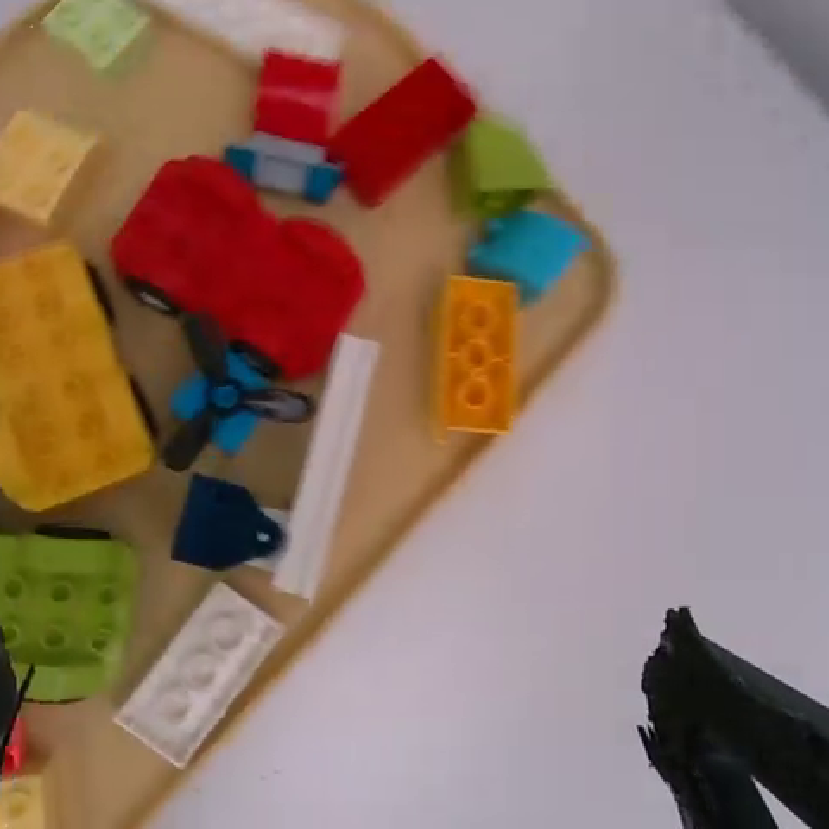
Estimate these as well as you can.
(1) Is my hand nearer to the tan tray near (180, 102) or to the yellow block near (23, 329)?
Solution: The yellow block.
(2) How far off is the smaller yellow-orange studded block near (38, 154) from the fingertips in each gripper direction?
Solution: Left by 4.7 inches, up by 1.9 inches and forward by 9.1 inches.
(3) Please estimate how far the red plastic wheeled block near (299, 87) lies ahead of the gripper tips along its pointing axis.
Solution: 10.0 inches.
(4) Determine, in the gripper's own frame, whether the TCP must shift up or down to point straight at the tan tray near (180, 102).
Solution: Up.
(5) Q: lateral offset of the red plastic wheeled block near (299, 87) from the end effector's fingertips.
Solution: Left by 0.4 inches.
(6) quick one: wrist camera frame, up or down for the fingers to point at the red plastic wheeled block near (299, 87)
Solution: Up.
